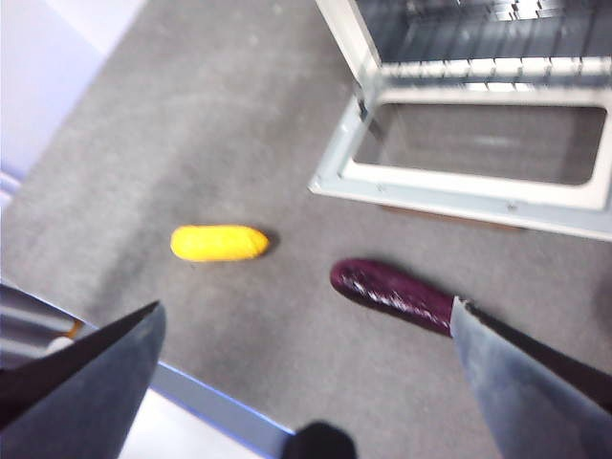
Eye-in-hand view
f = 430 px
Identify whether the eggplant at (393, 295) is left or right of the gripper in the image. Right
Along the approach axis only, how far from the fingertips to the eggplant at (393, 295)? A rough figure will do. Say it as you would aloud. Twenty-three centimetres
